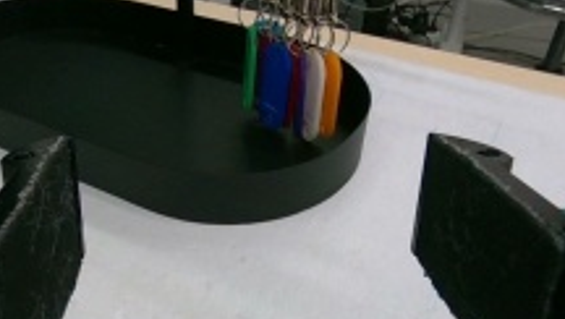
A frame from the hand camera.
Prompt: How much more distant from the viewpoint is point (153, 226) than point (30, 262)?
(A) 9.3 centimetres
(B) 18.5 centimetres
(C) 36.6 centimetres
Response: (B)

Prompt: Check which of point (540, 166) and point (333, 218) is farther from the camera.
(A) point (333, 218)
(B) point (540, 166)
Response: (B)

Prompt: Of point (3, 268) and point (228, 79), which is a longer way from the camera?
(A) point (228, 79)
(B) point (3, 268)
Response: (A)

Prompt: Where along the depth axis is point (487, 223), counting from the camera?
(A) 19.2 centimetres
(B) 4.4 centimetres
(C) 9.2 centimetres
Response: (C)

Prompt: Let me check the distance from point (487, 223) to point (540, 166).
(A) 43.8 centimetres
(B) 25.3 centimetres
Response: (B)

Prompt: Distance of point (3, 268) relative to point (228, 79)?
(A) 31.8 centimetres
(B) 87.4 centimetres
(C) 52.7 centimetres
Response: (A)

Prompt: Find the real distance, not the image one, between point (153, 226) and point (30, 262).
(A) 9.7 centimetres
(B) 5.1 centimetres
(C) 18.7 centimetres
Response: (C)

